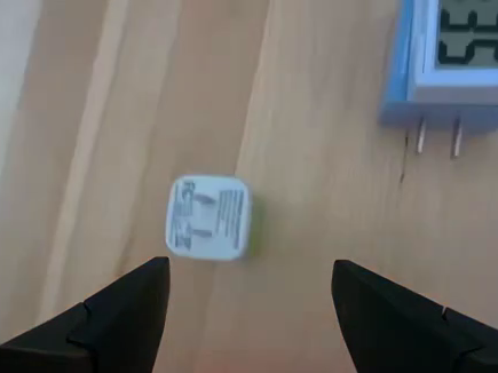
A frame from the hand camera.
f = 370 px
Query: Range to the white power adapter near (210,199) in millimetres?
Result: 142
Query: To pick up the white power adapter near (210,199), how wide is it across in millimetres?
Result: 33
